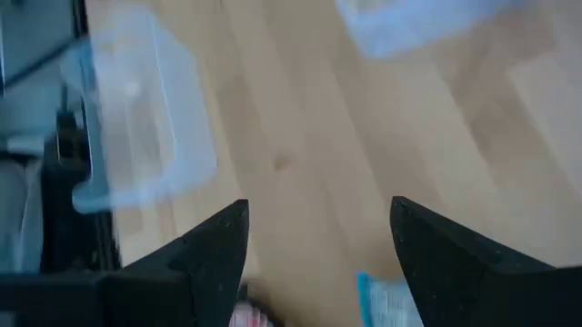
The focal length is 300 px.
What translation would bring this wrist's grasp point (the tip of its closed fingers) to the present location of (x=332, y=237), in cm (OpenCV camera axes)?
(3.0, 5.5, 17.8)

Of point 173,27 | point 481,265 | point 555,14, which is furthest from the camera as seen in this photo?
point 173,27

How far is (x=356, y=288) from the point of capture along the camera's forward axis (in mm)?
271

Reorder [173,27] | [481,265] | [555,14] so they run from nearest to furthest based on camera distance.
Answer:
[481,265] → [555,14] → [173,27]

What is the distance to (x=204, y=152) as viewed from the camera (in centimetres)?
35.5

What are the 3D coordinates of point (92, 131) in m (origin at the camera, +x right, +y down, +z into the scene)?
(-0.283, -0.043, 0.418)

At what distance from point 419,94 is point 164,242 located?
12.92 inches

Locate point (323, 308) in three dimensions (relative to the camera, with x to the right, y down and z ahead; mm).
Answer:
(31, 139, 278)

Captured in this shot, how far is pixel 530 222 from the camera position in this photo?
0.236 meters

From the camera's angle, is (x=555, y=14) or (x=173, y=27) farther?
(x=173, y=27)

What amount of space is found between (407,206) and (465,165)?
0.666ft

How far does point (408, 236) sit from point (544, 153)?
0.761 feet

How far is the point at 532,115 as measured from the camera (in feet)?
0.815

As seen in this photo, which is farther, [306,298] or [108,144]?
[108,144]

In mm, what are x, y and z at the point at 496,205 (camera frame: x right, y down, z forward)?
(172, 37, 246)

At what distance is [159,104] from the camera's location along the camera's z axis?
1.289 ft

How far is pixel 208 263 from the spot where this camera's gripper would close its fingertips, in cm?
5.3

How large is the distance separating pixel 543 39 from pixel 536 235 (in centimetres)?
16.9

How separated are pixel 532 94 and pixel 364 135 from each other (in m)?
0.145

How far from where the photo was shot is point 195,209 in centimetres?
34.6

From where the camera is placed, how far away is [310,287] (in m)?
0.285

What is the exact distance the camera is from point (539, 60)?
254mm

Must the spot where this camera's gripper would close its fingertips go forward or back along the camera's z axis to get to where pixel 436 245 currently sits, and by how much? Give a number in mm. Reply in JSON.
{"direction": "back", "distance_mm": 34}

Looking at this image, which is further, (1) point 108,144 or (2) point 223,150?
(1) point 108,144

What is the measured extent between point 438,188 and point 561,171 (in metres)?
0.091

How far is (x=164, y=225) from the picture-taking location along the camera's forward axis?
0.357 metres

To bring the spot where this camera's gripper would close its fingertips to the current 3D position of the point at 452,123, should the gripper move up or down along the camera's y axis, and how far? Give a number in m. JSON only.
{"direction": "up", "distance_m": 0.054}
